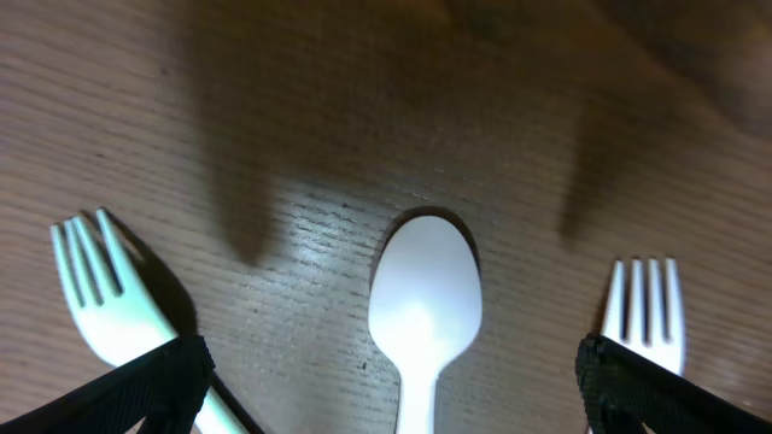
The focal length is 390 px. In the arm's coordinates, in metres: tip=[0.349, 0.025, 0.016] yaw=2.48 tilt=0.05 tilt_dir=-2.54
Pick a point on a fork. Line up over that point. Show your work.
Fork: at (658, 344)
Going straight down, the gripper lands at: (384, 302)
Offset right in the picture ≈ 0.084 m
Offset up in the picture ≈ -0.012 m
Picture right, in the arm's axes = (cos(yaw), sin(yaw)) = (cos(2.48), sin(2.48)) = (-0.789, 0.614)
Picture up, in the arm's axes = (-sin(yaw), cos(yaw)) = (-0.614, -0.789)
Move = offset right × picture right + offset up × picture up = 0.084 × (-0.789, 0.614) + (-0.012) × (-0.614, -0.789) = (-0.059, 0.061) m
Goal = tip + move = (0.349, 0.025) + (-0.059, 0.061) = (0.290, 0.086) m
Length of the move = √((-0.059)² + 0.061²) = 0.085 m
Lined up before the move (within 0.02 m)? 0.085 ≥ 0.02, so no
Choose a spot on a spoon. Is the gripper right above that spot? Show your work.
Spoon: at (425, 318)
Going straight down, the gripper lands at: (384, 302)
Offset right in the picture ≈ 0.012 m
Offset up in the picture ≈ -0.004 m
Picture right, in the arm's axes = (cos(yaw), sin(yaw)) = (cos(2.48), sin(2.48)) = (-0.789, 0.614)
Picture up, in the arm's axes = (-sin(yaw), cos(yaw)) = (-0.614, -0.789)
Move = offset right × picture right + offset up × picture up = 0.012 × (-0.789, 0.614) + (-0.004) × (-0.614, -0.789) = (-0.007, 0.011) m
Goal = tip + move = (0.349, 0.025) + (-0.007, 0.011) = (0.342, 0.036) m
Length of the move = √((-0.007)² + 0.011²) = 0.013 m
Lined up (within 0.02 m)? 0.013 < 0.02, so yes
